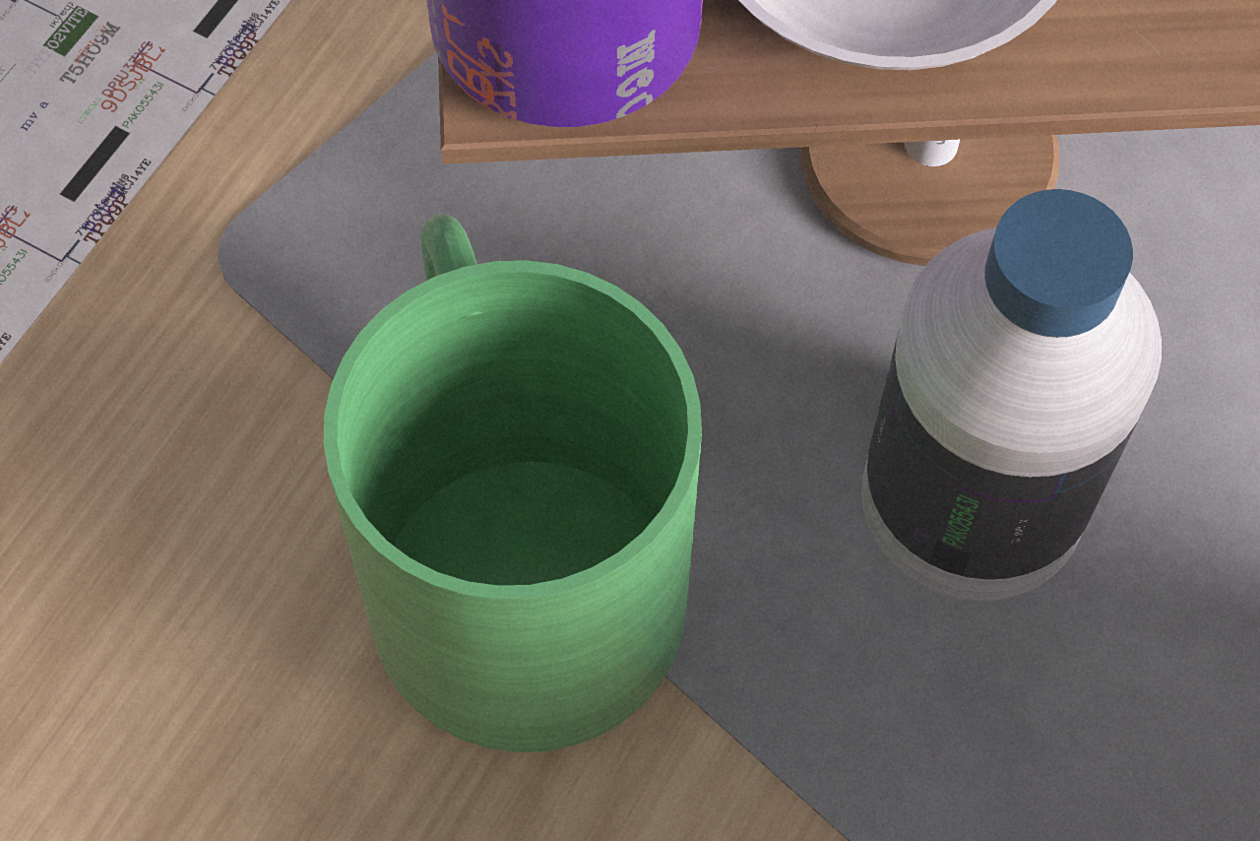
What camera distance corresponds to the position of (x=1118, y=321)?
0.481 metres

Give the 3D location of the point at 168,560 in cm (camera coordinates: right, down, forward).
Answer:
(-12.2, 3.7, 57.3)

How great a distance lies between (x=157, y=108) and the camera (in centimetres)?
147.5

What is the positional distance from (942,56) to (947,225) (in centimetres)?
11.2

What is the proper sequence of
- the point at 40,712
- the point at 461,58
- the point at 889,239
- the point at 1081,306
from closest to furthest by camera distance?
the point at 1081,306 → the point at 461,58 → the point at 40,712 → the point at 889,239

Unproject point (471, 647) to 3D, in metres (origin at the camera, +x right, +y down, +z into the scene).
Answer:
(-0.036, 0.051, 0.484)

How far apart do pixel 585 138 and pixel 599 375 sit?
0.057m

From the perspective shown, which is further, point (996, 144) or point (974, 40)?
point (996, 144)

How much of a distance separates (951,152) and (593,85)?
0.156 m

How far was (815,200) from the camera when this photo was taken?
2.034 feet

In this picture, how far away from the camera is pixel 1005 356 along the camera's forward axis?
0.479m

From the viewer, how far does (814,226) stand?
0.620m

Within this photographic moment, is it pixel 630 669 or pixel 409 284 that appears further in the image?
pixel 409 284

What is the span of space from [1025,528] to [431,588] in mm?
154

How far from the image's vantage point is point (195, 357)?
601mm

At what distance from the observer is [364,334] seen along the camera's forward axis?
48.4cm

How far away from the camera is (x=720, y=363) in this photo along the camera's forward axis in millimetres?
599

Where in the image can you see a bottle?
[1010,398]
